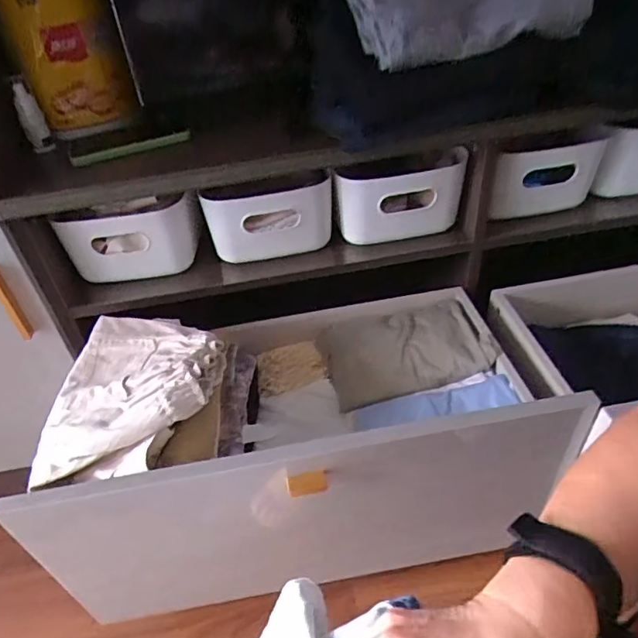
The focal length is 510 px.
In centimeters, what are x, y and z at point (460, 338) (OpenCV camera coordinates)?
(20.4, 2.9, 75.2)

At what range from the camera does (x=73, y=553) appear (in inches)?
22.39

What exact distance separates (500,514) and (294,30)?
27.34 inches

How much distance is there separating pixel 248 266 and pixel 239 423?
258 millimetres

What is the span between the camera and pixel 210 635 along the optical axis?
0.743 meters

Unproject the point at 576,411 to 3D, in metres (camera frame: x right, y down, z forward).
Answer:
(0.273, 0.099, 0.553)

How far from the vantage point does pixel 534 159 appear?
70.9 centimetres

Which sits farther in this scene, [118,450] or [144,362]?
[144,362]

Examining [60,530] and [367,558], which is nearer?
[60,530]

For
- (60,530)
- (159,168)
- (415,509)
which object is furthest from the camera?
(159,168)

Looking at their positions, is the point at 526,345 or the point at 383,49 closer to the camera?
the point at 383,49

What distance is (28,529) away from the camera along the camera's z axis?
1.723ft

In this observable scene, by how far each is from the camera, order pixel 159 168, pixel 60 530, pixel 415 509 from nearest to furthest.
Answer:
pixel 60 530, pixel 415 509, pixel 159 168

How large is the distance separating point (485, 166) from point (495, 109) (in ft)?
0.254

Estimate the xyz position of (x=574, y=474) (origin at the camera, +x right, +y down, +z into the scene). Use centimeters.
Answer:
(17.0, 10.3, 34.4)

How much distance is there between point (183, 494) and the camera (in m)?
0.532

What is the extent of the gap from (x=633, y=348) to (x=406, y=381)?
359 mm

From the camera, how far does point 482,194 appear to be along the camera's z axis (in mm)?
716

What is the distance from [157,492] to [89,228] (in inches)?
15.91

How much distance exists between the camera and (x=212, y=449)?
2.043ft

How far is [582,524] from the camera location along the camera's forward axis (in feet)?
1.012

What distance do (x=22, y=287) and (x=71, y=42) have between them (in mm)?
335

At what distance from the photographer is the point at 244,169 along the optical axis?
649 millimetres
